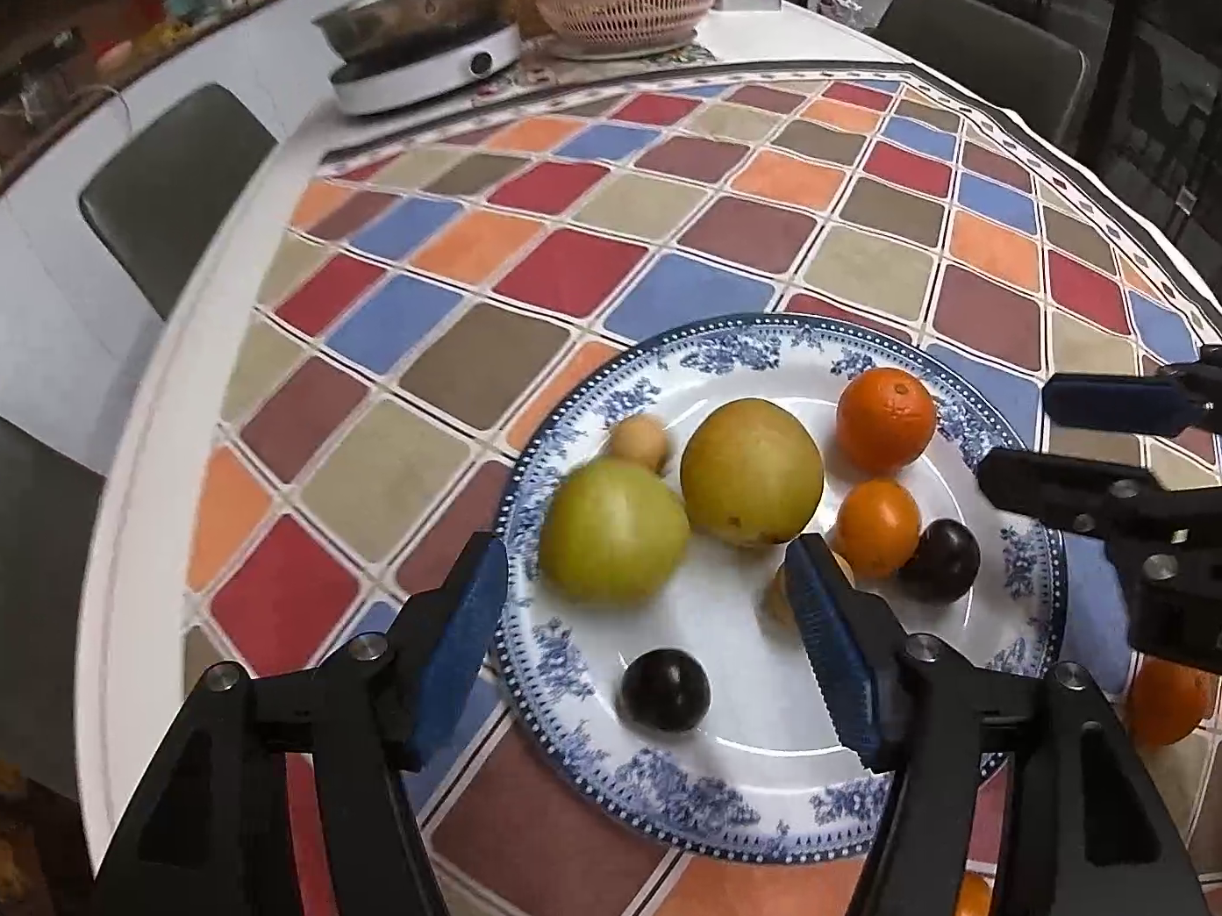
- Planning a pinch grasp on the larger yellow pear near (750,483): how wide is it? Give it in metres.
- I'd put it at 0.048 m.
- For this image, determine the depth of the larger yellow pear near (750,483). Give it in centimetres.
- 16.2 cm from the camera.
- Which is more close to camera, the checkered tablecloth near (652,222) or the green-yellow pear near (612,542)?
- The green-yellow pear is closer.
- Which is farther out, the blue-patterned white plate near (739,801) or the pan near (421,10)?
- The pan, by depth.
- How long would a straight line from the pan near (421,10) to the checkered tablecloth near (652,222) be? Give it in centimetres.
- Somewhere around 40.9 cm.
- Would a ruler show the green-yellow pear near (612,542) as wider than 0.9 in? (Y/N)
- Y
